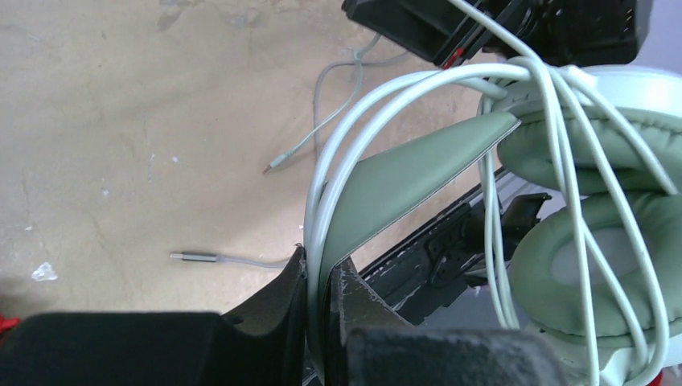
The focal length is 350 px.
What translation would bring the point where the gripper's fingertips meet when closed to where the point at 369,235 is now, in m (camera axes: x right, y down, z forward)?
(0.016, -0.011, -0.027)

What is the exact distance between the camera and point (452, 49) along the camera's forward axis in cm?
26.0

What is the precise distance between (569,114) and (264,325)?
5.88 inches

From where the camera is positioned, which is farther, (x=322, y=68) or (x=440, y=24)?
(x=322, y=68)

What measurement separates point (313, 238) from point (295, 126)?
0.347 m

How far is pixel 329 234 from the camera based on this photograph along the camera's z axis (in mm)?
121

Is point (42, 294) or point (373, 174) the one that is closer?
point (373, 174)

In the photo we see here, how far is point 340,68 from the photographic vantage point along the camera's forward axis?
489 mm

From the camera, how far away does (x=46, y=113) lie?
0.314 m

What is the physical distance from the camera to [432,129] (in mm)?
576

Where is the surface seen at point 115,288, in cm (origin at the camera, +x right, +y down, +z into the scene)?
(-22.5, 9.0, 33.3)

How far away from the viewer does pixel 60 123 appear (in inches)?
12.56

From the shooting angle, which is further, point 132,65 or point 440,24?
point 132,65

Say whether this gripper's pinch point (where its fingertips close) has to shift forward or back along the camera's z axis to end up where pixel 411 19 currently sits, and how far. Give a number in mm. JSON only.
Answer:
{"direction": "forward", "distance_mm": 97}

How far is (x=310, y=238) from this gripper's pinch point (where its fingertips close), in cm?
2.9

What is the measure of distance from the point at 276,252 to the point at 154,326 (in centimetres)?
39.7

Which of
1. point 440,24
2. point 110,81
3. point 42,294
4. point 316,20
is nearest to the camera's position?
point 440,24

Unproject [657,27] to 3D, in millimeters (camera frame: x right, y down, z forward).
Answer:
(475, -257, 524)

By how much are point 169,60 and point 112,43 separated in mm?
52

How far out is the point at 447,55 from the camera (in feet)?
0.863

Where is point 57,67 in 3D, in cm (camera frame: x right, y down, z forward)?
(-27.0, -12.0, 32.0)

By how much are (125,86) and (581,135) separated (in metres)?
0.393

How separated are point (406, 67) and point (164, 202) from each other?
1.340ft

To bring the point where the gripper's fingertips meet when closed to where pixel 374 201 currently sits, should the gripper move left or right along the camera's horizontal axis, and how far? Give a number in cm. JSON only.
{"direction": "right", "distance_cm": 1.8}

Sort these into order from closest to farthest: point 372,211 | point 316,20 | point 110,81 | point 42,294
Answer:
1. point 372,211
2. point 42,294
3. point 110,81
4. point 316,20

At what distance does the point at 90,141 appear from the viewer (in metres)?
0.330

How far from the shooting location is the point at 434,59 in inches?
10.47
